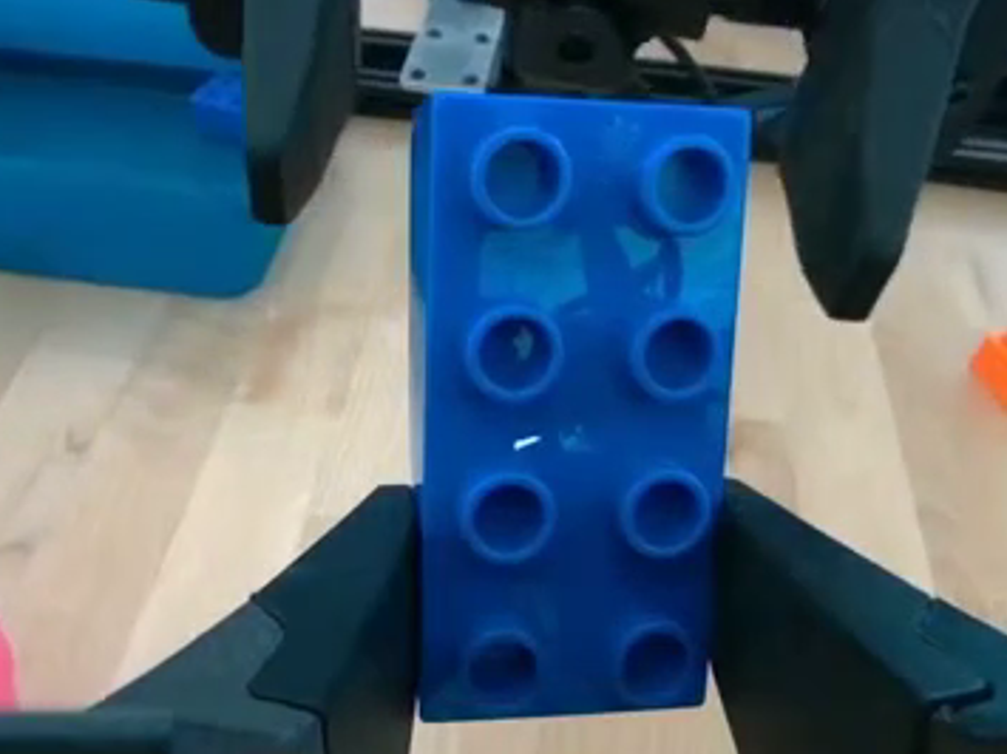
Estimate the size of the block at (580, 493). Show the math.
True size ≈ 6.4 cm
Opposite edges: (580, 100), (580, 712)
Size in pixels = 712 - 100 = 612 px
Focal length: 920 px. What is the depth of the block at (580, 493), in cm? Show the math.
Distance = focal length × true size / size in pixels = 920 × 6.4 / 612 = 9.6 cm
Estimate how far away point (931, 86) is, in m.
0.111
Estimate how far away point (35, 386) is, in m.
0.390
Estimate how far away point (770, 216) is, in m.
0.498
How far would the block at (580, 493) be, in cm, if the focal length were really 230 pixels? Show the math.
Distance = focal length × true size / size in pixels = 230 × 6.4 / 612 = 2.4 cm
